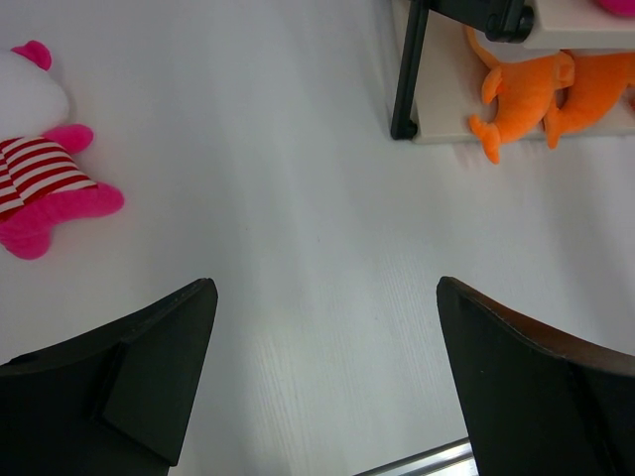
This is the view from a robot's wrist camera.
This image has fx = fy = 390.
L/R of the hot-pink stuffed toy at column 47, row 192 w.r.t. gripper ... left
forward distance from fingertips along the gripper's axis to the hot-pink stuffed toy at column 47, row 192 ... 17 cm
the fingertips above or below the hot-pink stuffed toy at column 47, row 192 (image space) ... below
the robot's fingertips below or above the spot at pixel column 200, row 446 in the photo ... above
